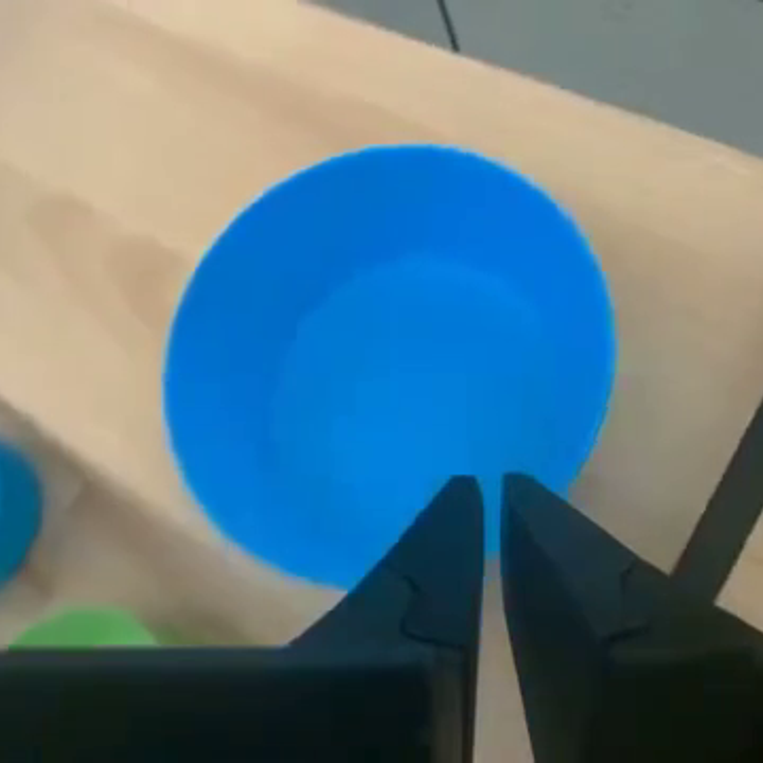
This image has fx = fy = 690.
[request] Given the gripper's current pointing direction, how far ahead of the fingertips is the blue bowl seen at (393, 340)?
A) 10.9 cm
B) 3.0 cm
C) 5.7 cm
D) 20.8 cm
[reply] A
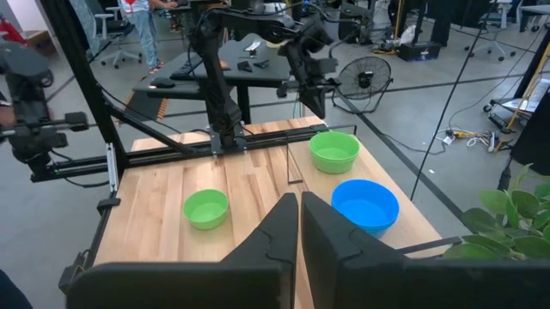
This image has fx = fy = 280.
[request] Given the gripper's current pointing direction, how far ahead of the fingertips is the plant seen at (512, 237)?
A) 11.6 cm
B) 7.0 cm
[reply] A
